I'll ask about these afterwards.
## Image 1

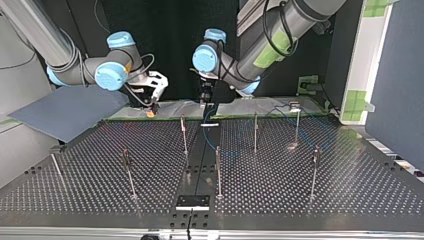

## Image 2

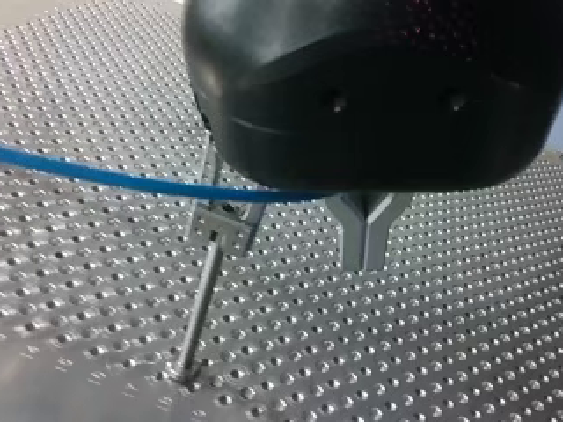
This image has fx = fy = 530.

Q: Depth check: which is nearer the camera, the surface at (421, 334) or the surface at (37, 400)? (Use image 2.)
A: the surface at (37, 400)
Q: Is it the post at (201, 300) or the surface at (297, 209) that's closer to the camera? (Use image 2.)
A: the post at (201, 300)
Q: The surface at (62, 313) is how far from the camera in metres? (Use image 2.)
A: roughly 0.333 meters
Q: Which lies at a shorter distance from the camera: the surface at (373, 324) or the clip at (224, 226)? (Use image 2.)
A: the clip at (224, 226)
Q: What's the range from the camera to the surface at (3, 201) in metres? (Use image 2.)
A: roughly 0.400 meters
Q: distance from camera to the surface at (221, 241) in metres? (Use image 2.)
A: roughly 0.257 meters
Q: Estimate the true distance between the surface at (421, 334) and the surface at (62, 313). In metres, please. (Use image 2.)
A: roughly 0.250 meters
